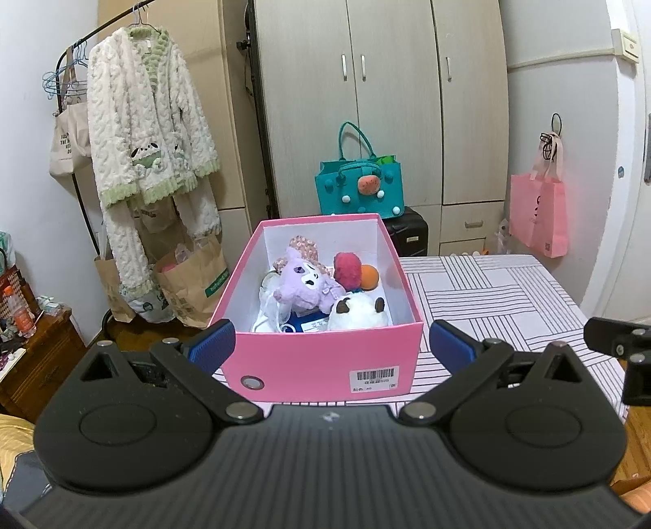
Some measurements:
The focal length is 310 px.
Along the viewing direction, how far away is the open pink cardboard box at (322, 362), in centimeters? 26.6 centimeters.
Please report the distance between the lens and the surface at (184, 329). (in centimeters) 134.5 centimeters.
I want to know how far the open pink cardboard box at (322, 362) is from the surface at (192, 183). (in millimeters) 999 millimeters.
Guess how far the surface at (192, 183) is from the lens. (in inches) 41.3 inches.
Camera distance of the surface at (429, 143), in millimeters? 1115 millimeters.
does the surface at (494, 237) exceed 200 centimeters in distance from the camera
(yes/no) No.
